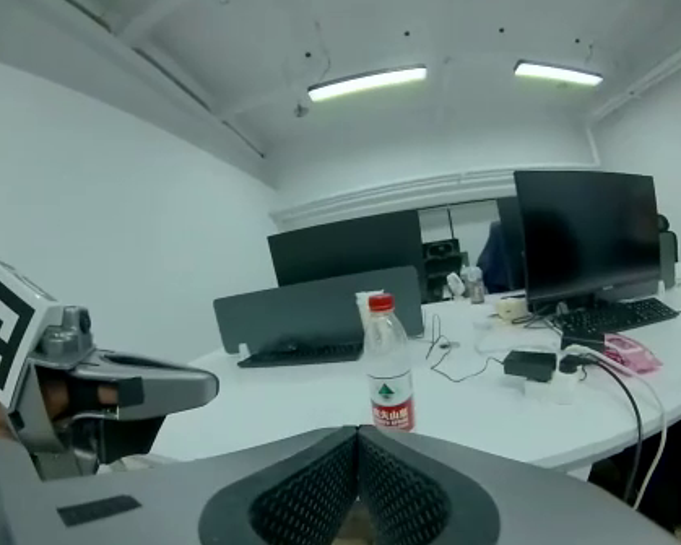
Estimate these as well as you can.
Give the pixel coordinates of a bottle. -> x=389, y=363
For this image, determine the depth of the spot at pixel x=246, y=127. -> 321.0 centimetres
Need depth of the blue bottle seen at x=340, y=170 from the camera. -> No blue bottle visible
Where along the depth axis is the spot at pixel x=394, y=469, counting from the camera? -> 6.8 centimetres
